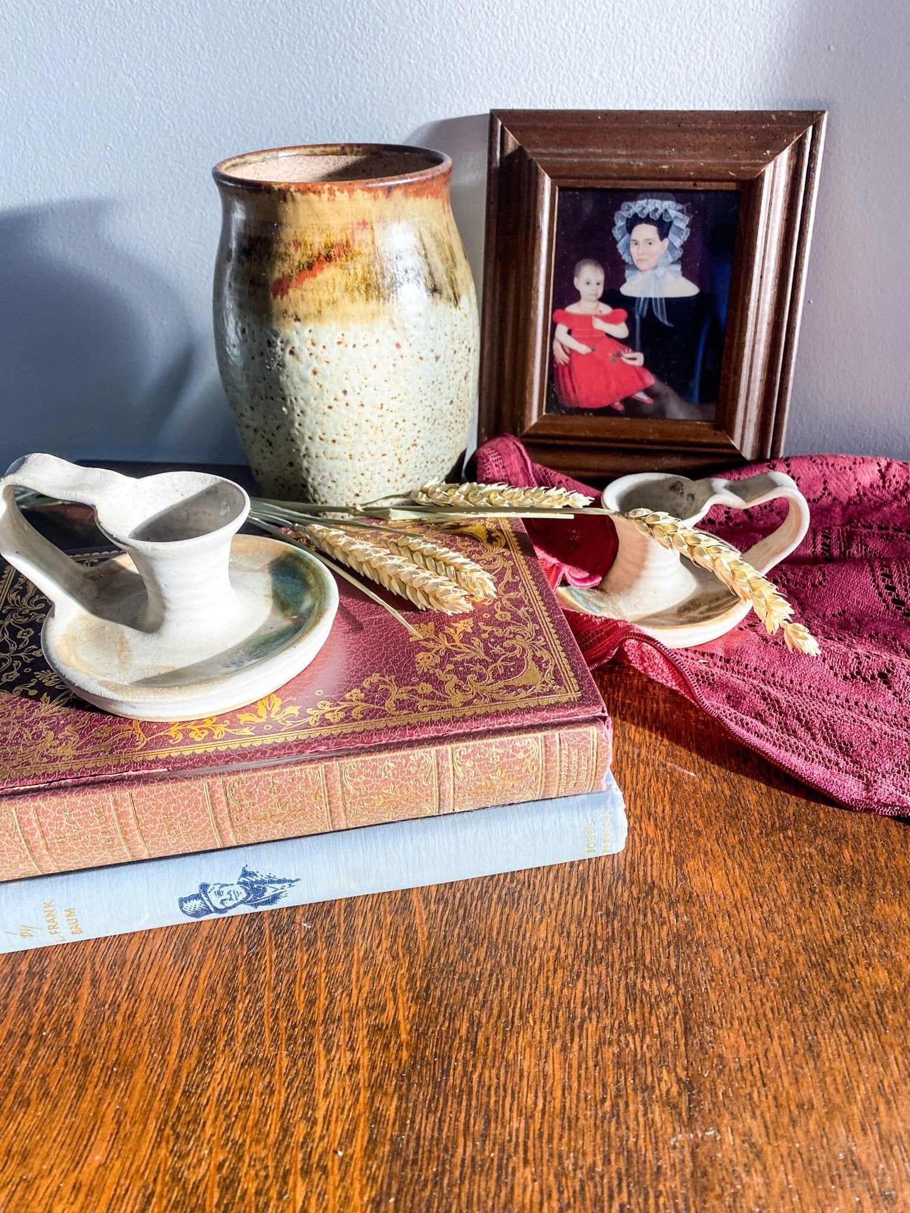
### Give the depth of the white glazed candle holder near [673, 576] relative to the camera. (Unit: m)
0.649 m.

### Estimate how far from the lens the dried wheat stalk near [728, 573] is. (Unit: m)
0.587 m.

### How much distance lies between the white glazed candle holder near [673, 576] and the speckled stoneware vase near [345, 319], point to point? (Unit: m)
0.189 m.

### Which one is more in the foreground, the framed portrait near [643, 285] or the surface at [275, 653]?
The surface at [275, 653].

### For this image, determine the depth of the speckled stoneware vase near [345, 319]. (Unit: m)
0.609 m.

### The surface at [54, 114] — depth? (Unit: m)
0.699 m.

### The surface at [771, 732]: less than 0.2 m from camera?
Nope.

